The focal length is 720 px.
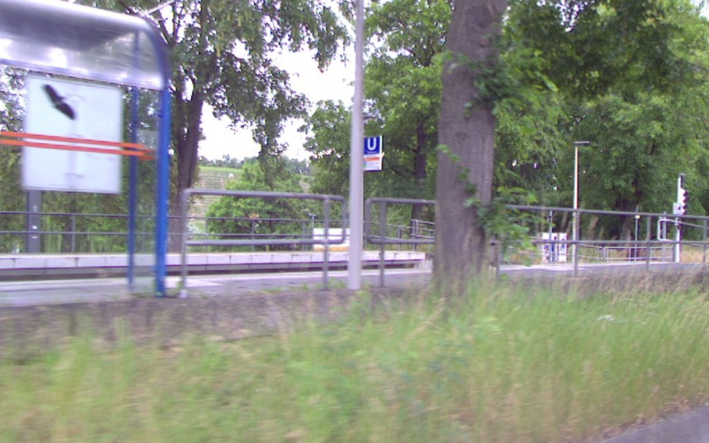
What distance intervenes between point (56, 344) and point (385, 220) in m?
3.66

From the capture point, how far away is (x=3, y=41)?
16.9 ft

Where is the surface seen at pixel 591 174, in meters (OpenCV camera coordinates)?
(12.16, -2.30, 37.85)

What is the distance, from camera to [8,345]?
189 inches

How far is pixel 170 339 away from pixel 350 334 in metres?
1.45

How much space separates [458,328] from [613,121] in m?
36.8

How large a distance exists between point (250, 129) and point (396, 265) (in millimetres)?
13043

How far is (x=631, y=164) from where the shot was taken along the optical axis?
35975 mm

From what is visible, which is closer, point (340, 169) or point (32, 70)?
point (32, 70)

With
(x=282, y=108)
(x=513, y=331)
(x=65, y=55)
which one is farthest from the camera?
(x=282, y=108)

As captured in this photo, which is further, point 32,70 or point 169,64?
point 169,64

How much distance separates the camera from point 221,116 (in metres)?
25.3

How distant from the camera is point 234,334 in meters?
6.10

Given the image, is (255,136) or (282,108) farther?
(282,108)

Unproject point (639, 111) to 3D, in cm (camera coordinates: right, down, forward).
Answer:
(1308, -491, 3401)

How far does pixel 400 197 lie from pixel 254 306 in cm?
225

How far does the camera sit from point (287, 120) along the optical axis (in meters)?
25.1

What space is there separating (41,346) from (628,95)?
38.7 metres

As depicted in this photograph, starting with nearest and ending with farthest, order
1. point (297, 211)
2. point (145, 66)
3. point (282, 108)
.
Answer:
point (145, 66), point (282, 108), point (297, 211)

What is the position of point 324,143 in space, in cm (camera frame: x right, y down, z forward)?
(-110, -266, 2556)

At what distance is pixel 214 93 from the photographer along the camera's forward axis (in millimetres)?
20288

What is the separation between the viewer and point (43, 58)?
5292 millimetres

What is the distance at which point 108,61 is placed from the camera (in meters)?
5.66
